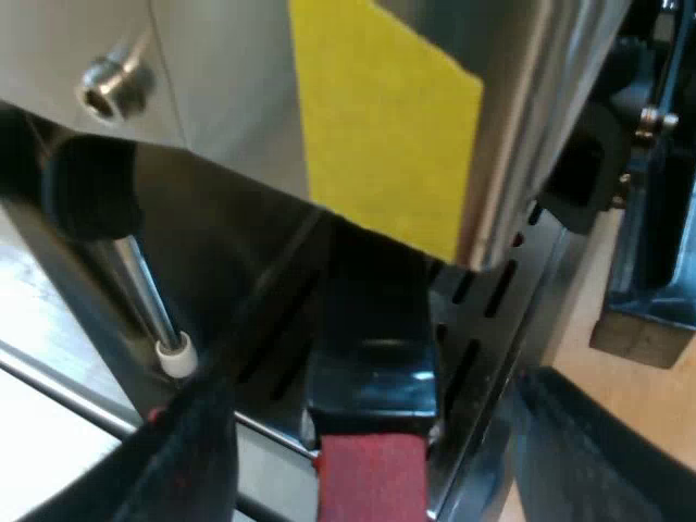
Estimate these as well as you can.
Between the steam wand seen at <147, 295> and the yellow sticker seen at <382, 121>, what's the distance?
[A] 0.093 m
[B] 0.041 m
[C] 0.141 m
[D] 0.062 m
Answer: [C] 0.141 m
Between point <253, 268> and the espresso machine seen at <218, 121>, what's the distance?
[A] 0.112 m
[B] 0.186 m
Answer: [B] 0.186 m
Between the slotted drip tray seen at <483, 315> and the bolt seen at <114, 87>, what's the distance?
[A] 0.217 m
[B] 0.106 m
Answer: [A] 0.217 m
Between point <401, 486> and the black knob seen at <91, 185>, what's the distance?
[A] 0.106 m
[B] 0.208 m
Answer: [A] 0.106 m
